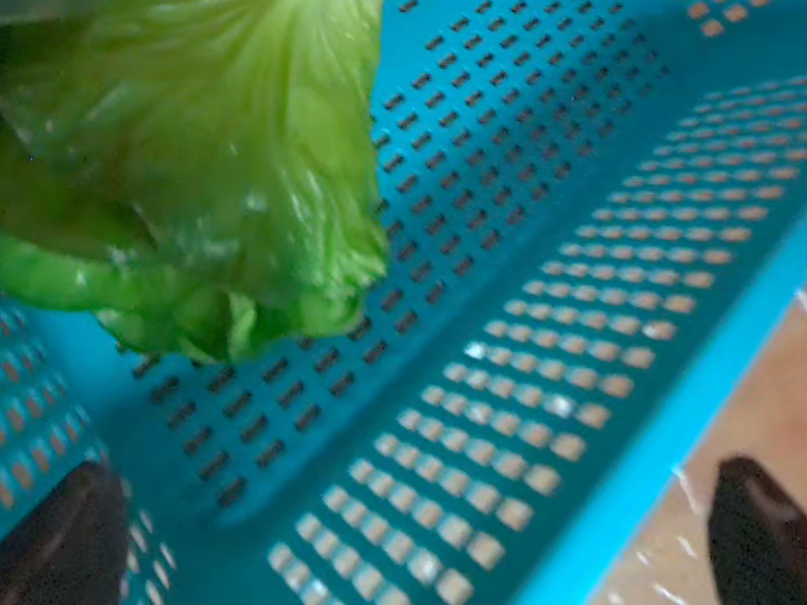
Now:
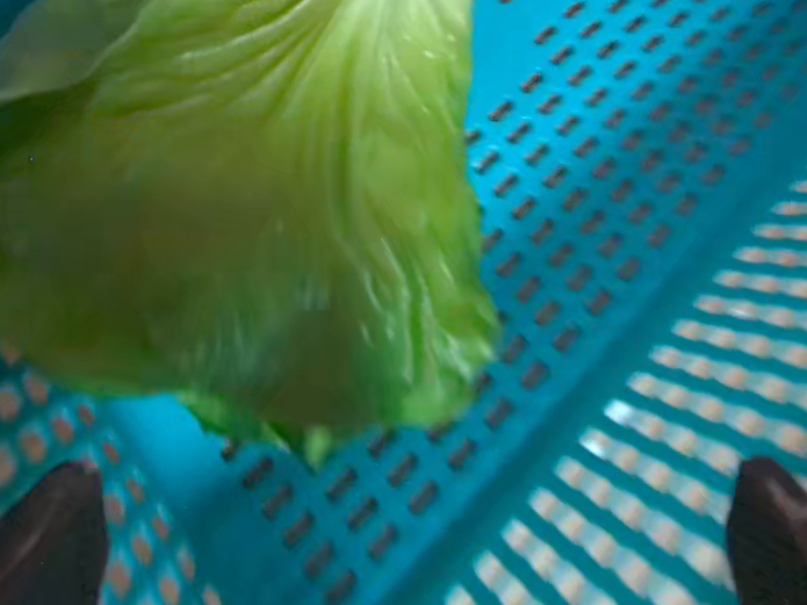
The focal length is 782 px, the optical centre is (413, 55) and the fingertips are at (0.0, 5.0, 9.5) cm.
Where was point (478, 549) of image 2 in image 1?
[354, 456]
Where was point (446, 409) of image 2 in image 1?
[342, 309]
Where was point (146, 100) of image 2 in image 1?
[129, 38]
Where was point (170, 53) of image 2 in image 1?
[148, 4]
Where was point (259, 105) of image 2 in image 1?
[219, 52]
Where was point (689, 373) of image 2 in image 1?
[527, 327]
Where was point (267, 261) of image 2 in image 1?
[222, 171]
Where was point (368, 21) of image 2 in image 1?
[306, 0]
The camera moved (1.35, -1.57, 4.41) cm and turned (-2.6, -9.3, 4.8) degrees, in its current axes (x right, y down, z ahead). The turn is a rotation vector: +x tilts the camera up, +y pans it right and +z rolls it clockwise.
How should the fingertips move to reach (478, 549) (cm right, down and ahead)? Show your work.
Same point in image 1: (354, 456)
Lens distortion: small
Without the rotation = (354, 456) rotated by (2.6, 9.3, -4.8) degrees = (513, 412)
Shift in y = 412 - 549 = -137 px
Pixels from centre = 412 - 55 = 357 px
Depth = (focal length · move down - pixels from centre · move ahead) / shift = (782 · (-1.57) - 357 · 4.41) / (-137) = (-1227.74 - 1574.37) / (-137) = -2802.11 / (-137) = 20.5 cm
Right of the camera ≈ 1.7 cm
Down from the camera ≈ 12.2 cm
From the fingertips = (right, down, depth) - fingertips = (1.7, 12.2, 20.5) - (0.0, 5.0, 9.5) = (1.7, 7.2, 11.0) cm
Between the fingers? no
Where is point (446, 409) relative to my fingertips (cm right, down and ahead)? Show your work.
Same point in image 1: (342, 309)
Lens distortion: small
Without the rotation = (342, 309) rotated by (2.6, 9.3, -4.8) degrees = (489, 270)
Shift in y = 270 - 409 = -139 px
Pixels from centre = 270 - 55 = 215 px
Depth = (focal length · move down - pixels from centre · move ahead) / shift = (782 · (-1.57) - 215 · 4.41) / (-139) = (-1227.74 - 948.15) / (-139) = -2175.89 / (-139) = 15.7 cm
Right of the camera ≈ 0.7 cm
Down from the camera ≈ 6.7 cm
From the fingertips = (right, down, depth) - fingertips = (0.7, 6.7, 15.7) - (0.0, 5.0, 9.5) = (0.7, 1.7, 6.2) cm
Between the fingers? no
